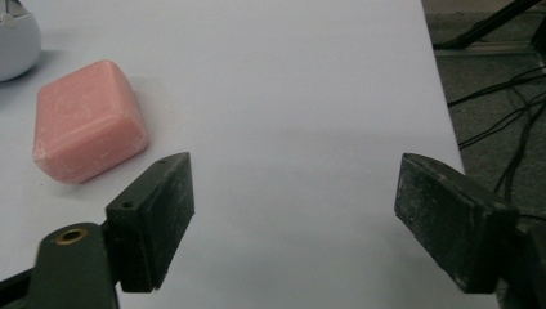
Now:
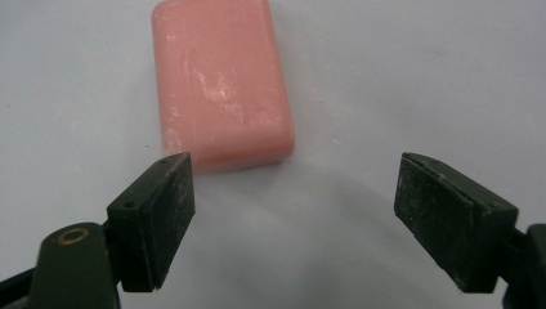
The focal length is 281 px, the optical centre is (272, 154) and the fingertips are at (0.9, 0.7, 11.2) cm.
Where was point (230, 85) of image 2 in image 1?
[83, 104]
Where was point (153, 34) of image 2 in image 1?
[37, 100]
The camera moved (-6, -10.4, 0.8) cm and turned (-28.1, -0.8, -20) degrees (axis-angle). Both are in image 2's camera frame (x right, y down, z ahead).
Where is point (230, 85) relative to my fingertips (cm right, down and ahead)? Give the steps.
In image 1: (83, 104)
Lens distortion: small
Without the rotation = (83, 104) rotated by (28.1, 0.8, 20) degrees = (94, -155)
Parallax in y = -155 - 85 = -240 px
Pixels from centre = -155 - 154 = -309 px
Depth = (focal length * move down - pixels from centre * move ahead) / parallax = (281 * (-10.4) - (-309) * 0.8) / (-240) = (-2922.4 - (-247.2)) / (-240) = -2675.2 / (-240) = 11.1 cm
Right of the camera = (x - centre x) * depth / focal length = (230 - 272) * 11.1 / 281 = -1.7 cm
Down from the camera = (y - centre y) * depth / focal length = (85 - 154) * 11.1 / 281 = -2.7 cm
Offset = (right, down, depth) - fingertips = (-1.7, -2.7, 11.1) - (0.9, 0.7, 11.2) = (-2.6, -3.4, -0.1) cm
Would closing now pinch that exact spot? no
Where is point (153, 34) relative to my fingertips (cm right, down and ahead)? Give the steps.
In image 1: (37, 100)
Lens distortion: small
Without the rotation = (37, 100) rotated by (28.1, 0.8, 20) degrees = (32, -188)
Parallax in y = -188 - 34 = -222 px
Pixels from centre = -188 - 154 = -342 px
Depth = (focal length * move down - pixels from centre * move ahead) / parallax = (281 * (-10.4) - (-342) * 0.8) / (-222) = (-2922.4 - (-273.6)) / (-222) = -2648.8 / (-222) = 11.9 cm
Right of the camera = (x - centre x) * depth / focal length = (153 - 272) * 11.9 / 281 = -5.0 cm
Down from the camera = (y - centre y) * depth / focal length = (34 - 154) * 11.9 / 281 = -5.1 cm
Offset = (right, down, depth) - fingertips = (-5.0, -5.1, 11.9) - (0.9, 0.7, 11.2) = (-5.9, -5.8, 0.7) cm
Would closing now pinch that exact spot? no
